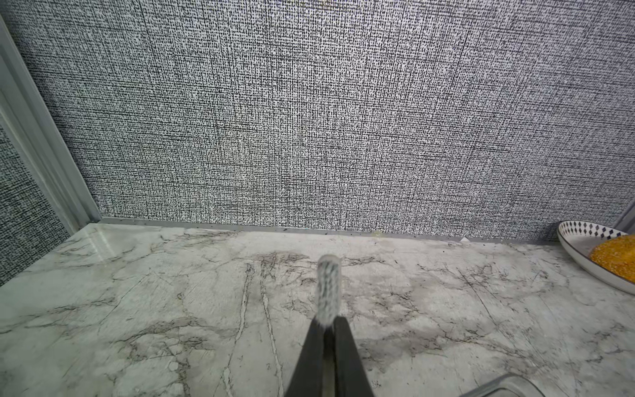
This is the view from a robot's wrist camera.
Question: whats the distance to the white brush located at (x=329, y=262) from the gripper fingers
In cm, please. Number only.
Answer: 3.0

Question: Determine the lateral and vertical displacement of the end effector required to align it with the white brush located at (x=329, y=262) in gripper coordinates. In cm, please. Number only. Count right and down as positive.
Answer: (0.2, -2.9)

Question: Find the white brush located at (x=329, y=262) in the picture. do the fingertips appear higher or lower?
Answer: lower

